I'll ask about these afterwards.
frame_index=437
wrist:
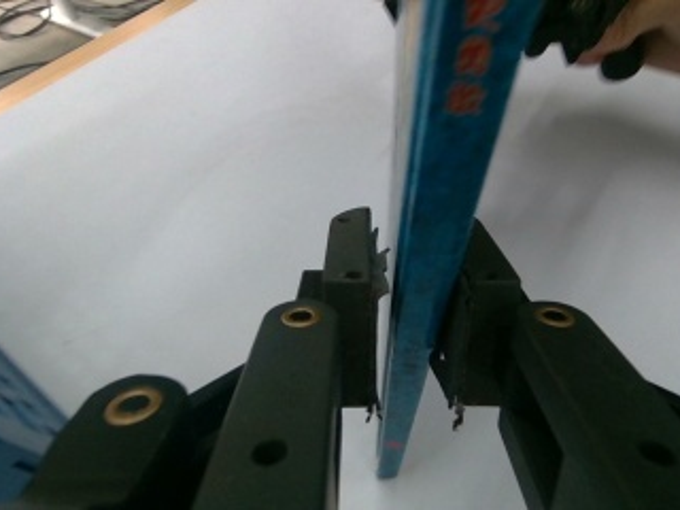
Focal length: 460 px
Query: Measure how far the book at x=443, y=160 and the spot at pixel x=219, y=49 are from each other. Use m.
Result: The 3D distance between the book at x=443, y=160 and the spot at pixel x=219, y=49 comes to 0.377 m.
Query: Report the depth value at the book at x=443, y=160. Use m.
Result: The range from the camera to the book at x=443, y=160 is 0.061 m.
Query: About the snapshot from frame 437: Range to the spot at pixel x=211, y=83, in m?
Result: Relative to the camera, the spot at pixel x=211, y=83 sits at a depth of 0.357 m.
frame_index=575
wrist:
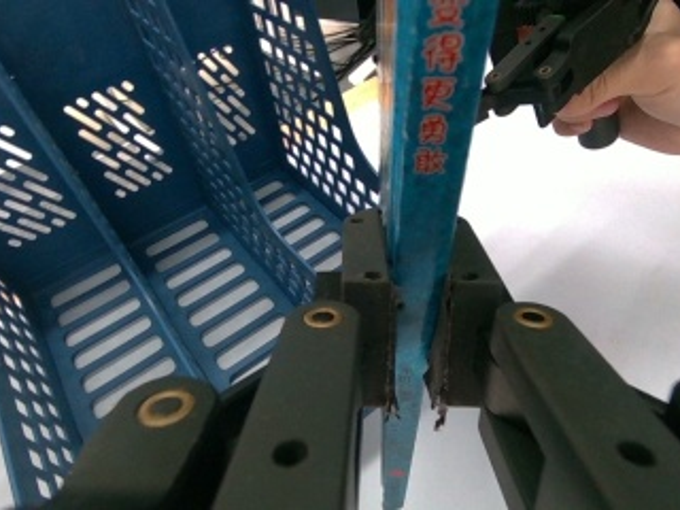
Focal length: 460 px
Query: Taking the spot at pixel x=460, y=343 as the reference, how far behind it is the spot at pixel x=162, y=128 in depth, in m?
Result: The spot at pixel x=162, y=128 sits deeper in the scene than the spot at pixel x=460, y=343, by 0.294 m.
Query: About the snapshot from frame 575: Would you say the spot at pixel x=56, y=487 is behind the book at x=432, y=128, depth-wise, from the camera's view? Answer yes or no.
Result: Yes.
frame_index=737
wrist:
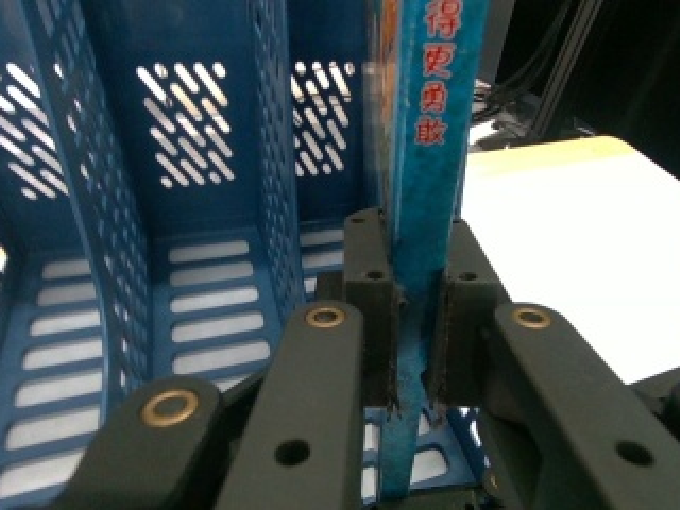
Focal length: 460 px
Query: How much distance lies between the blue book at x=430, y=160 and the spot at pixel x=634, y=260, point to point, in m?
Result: The direct distance between the blue book at x=430, y=160 and the spot at pixel x=634, y=260 works out to 0.404 m.
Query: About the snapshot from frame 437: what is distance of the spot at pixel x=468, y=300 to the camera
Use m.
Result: The distance from the camera to the spot at pixel x=468, y=300 is 0.082 m.
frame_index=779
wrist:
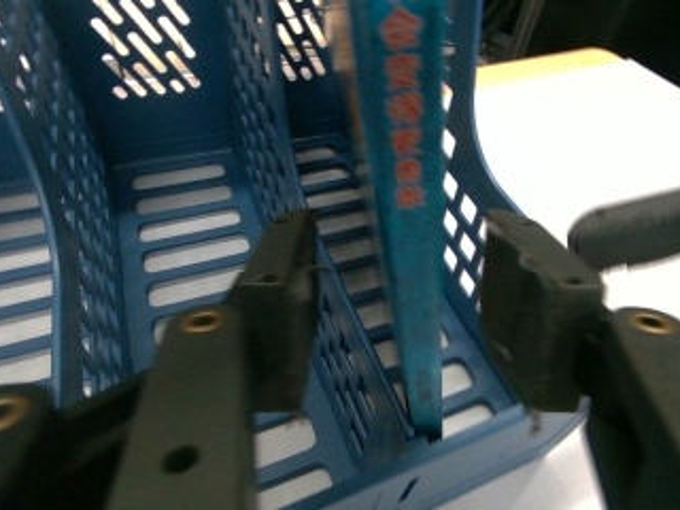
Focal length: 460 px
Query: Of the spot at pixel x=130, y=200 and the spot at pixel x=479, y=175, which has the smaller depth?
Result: Weighing the spot at pixel x=130, y=200 against the spot at pixel x=479, y=175 for camera distance, the nearer is the spot at pixel x=479, y=175.
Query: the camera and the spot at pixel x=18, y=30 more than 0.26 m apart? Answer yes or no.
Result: No.
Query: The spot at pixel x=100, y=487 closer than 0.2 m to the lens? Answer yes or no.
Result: Yes.
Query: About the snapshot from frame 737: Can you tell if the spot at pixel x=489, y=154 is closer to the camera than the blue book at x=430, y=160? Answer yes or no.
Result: No.
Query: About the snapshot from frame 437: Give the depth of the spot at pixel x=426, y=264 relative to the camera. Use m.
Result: The estimated depth of the spot at pixel x=426, y=264 from the camera is 0.077 m.
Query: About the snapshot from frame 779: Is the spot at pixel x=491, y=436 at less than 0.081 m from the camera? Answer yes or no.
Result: No.
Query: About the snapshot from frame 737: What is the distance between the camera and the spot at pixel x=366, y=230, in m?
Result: The spot at pixel x=366, y=230 is at a depth of 0.103 m.
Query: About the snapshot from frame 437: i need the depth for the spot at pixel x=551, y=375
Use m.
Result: The camera sees the spot at pixel x=551, y=375 at a depth of 0.062 m.
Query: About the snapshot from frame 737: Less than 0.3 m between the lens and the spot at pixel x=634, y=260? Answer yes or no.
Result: No.
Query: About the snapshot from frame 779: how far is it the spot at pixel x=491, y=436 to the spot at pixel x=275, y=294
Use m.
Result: Going straight from the spot at pixel x=491, y=436 to the spot at pixel x=275, y=294 covers 0.083 m.
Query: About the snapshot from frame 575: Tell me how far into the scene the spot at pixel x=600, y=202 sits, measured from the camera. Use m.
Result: The distance from the camera to the spot at pixel x=600, y=202 is 0.397 m.
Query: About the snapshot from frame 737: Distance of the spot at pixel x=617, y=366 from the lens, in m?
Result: The depth of the spot at pixel x=617, y=366 is 0.312 m.
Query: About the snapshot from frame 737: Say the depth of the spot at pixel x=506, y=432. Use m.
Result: The spot at pixel x=506, y=432 has a depth from the camera of 0.076 m.
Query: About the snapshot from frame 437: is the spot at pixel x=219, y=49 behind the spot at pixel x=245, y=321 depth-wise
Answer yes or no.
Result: Yes.
